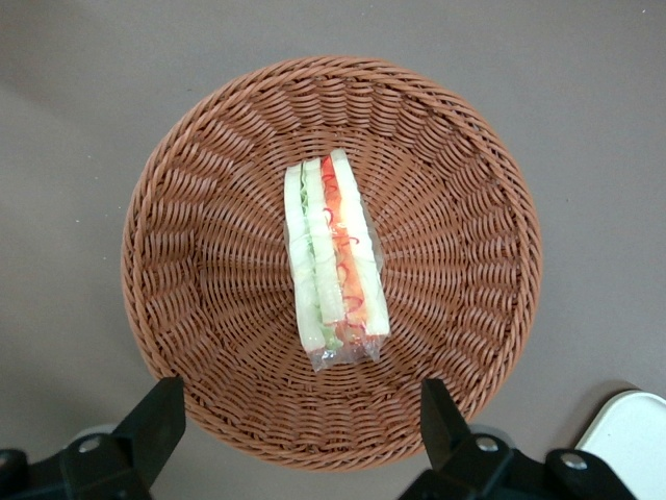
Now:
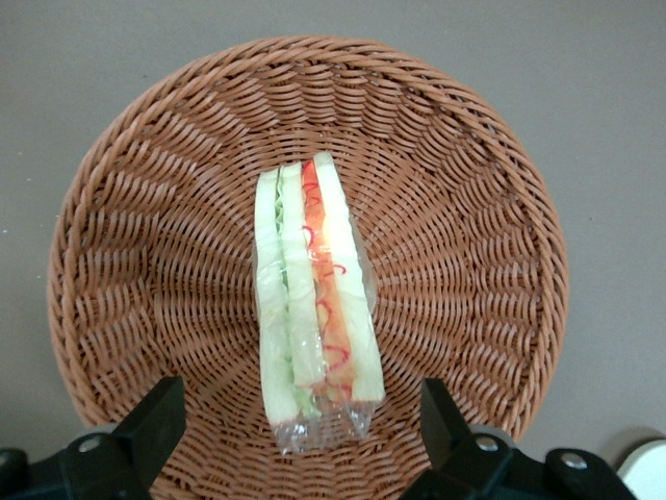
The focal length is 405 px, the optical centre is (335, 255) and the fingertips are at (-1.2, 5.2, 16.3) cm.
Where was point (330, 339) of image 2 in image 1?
[348, 291]
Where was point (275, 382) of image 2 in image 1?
[308, 322]
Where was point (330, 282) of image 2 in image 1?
[347, 250]
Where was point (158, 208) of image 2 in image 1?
[203, 199]
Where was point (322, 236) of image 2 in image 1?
[339, 216]
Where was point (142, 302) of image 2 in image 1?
[190, 277]
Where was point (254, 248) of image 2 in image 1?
[285, 226]
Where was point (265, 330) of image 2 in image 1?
[299, 286]
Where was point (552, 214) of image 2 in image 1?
[526, 195]
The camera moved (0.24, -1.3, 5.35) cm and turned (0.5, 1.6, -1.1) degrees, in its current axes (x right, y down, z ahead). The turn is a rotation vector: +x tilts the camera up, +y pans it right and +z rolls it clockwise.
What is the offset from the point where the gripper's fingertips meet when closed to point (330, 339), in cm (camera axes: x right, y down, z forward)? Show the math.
In image 1: (348, 291)
Lens distortion: small
Without the rotation = (348, 291) rotated by (-0.5, -1.6, 1.1) degrees = (336, 295)
Shift in y = 295 - 339 = -44 px
Pixels from centre = 295 - 255 = 40 px
Depth = (focal length · move down - pixels from centre · move ahead) / shift = (405 · (-1.3) - 40 · 5.35) / (-44) = (-526.5 - 214) / (-44) = -740.5 / (-44) = 16.8 cm
Right of the camera = (x - centre x) · depth / focal length = (330 - 335) · 16.8 / 405 = -0.2 cm
Down from the camera = (y - centre y) · depth / focal length = (339 - 255) · 16.8 / 405 = 3.5 cm
Offset = (right, down, depth) - fingertips = (-0.2, 3.5, 16.8) - (-1.2, 5.2, 16.3) = (1.0, -1.7, 0.5) cm
Is that point where the fingertips would close? maybe
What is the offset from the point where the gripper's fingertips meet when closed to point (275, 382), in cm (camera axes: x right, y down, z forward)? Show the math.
In image 1: (308, 322)
Lens distortion: small
Without the rotation = (308, 322) rotated by (-0.5, -1.6, 1.1) degrees = (295, 325)
Shift in y = 325 - 382 = -57 px
Pixels from centre = 325 - 255 = 70 px
Depth = (focal length · move down - pixels from centre · move ahead) / shift = (405 · (-1.3) - 70 · 5.35) / (-57) = (-526.5 - 374.5) / (-57) = -901 / (-57) = 15.8 cm
Right of the camera = (x - centre x) · depth / focal length = (275 - 335) · 15.8 / 405 = -2.3 cm
Down from the camera = (y - centre y) · depth / focal length = (382 - 255) · 15.8 / 405 = 5.0 cm
Offset = (right, down, depth) - fingertips = (-2.3, 5.0, 15.8) - (-1.2, 5.2, 16.3) = (-1.1, -0.2, -0.5) cm
Is that point where the fingertips would close? yes
